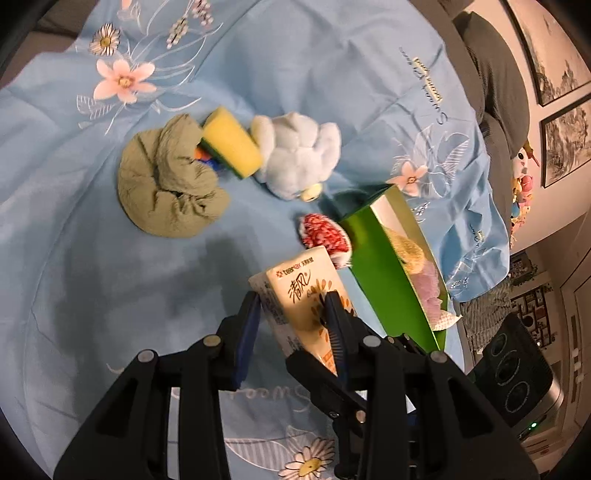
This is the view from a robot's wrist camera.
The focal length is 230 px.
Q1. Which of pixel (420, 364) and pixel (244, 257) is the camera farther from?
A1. pixel (244, 257)

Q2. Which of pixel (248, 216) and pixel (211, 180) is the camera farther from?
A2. pixel (248, 216)

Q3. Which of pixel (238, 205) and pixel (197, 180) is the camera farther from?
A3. pixel (238, 205)

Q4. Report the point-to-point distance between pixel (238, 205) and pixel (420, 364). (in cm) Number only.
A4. 21.2

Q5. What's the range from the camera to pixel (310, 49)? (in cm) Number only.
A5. 23.6

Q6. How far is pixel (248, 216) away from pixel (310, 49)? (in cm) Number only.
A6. 25.7

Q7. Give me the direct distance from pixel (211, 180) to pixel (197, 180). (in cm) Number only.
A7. 1.4

